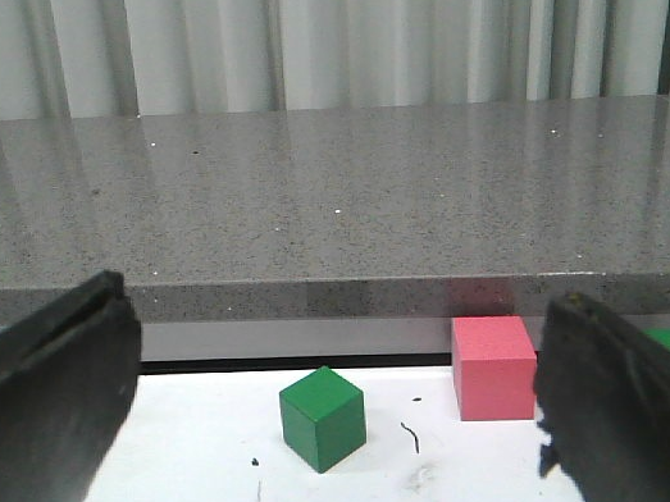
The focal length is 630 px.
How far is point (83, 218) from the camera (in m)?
0.723
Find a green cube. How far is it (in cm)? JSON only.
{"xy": [322, 420], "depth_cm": 46.3}
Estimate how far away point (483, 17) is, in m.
1.091
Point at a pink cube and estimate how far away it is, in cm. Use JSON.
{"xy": [493, 366], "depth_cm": 50.0}
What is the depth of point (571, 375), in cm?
9.5
